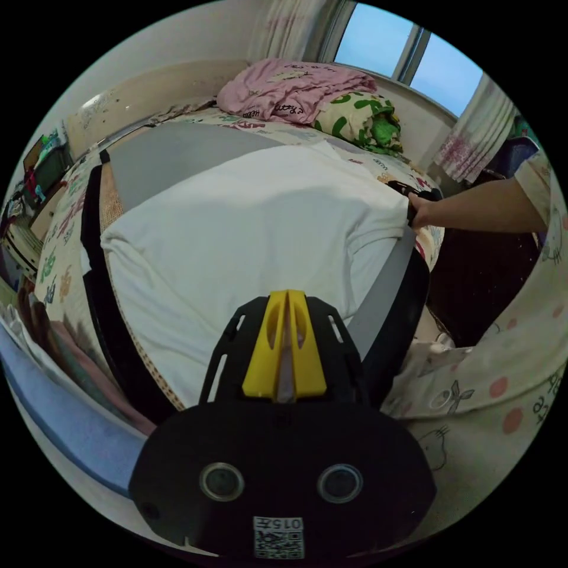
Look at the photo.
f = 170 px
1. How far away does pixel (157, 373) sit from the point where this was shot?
6.6 in
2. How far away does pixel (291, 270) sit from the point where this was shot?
9.7 in
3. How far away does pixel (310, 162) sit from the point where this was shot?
15.4 in
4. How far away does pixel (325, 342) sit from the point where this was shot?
3.2 in
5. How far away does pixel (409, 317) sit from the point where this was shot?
10.4 in
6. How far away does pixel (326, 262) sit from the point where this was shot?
10.3 in
